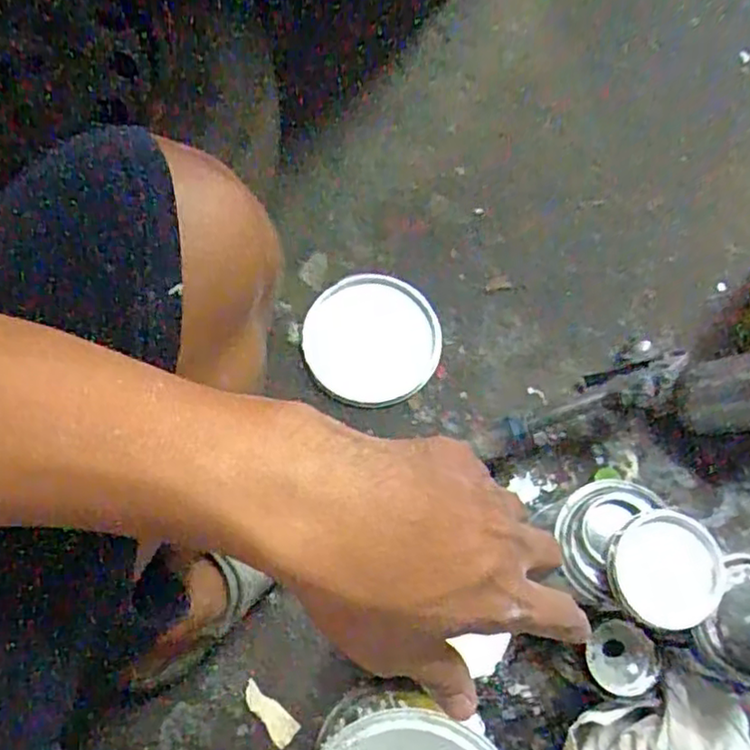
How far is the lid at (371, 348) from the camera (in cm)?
77.4
